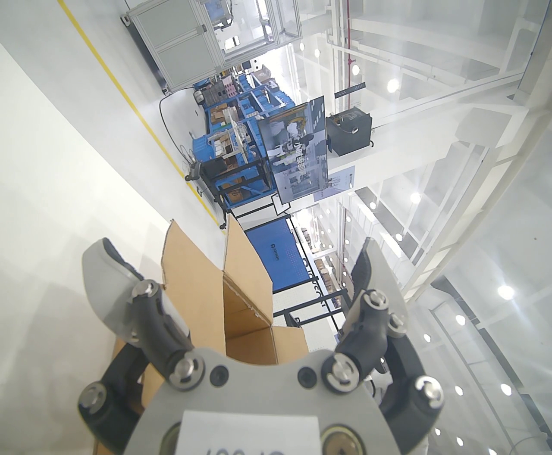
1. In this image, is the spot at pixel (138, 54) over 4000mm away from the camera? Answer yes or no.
no
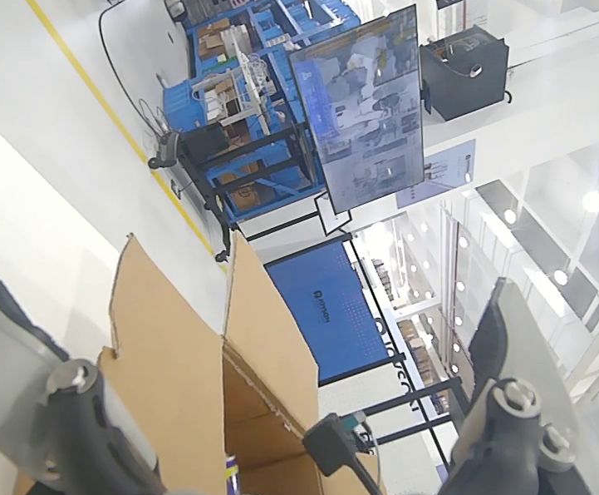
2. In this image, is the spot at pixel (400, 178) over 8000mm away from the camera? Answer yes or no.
no
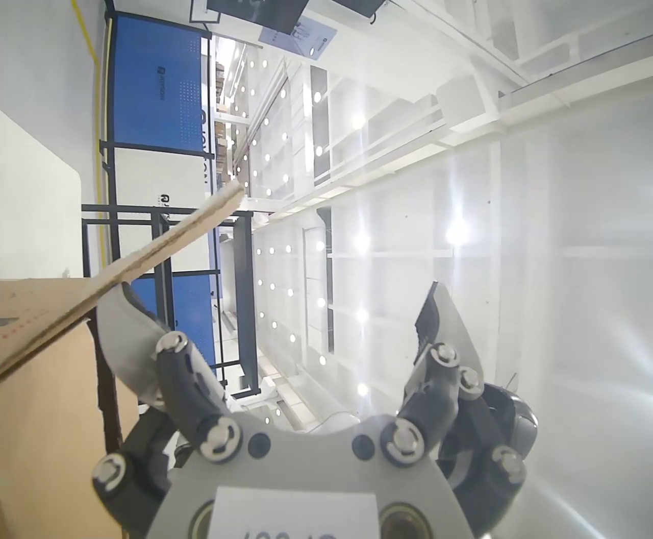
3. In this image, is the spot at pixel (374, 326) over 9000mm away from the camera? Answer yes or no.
no
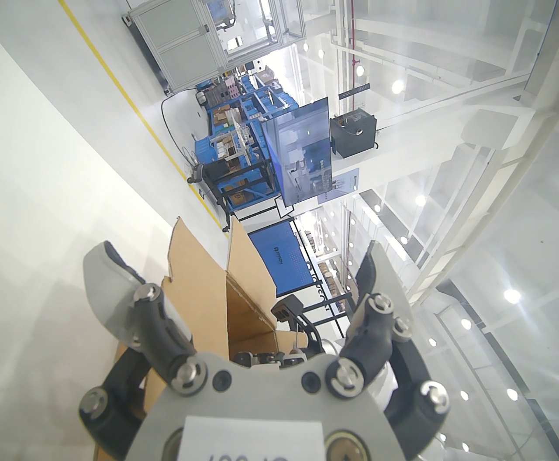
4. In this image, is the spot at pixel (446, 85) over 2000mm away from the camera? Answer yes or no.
yes
